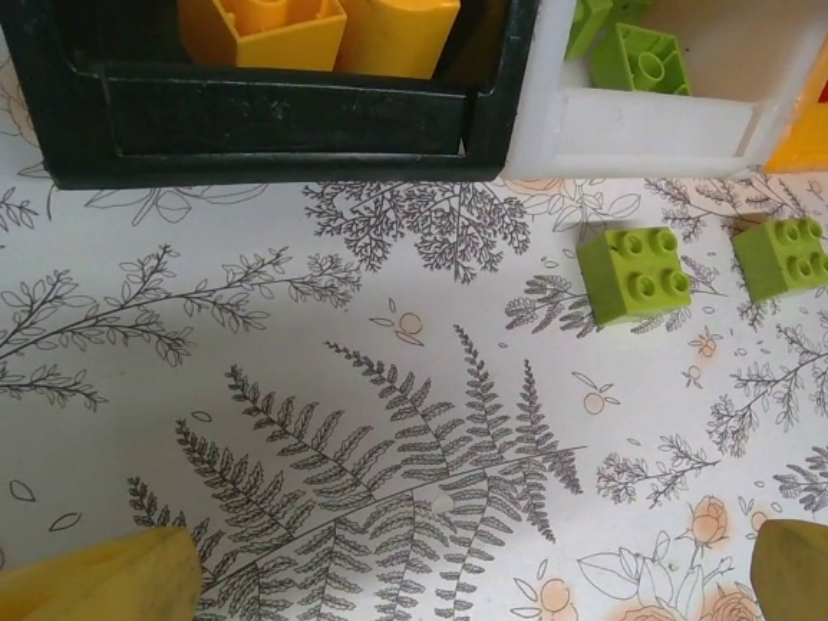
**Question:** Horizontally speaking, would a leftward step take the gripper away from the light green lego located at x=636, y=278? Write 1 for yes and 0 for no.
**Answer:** 1

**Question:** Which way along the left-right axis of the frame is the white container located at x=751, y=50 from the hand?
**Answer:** right

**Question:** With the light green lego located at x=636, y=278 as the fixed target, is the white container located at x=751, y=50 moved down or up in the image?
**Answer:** down

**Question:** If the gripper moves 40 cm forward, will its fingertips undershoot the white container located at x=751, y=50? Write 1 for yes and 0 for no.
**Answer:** 0

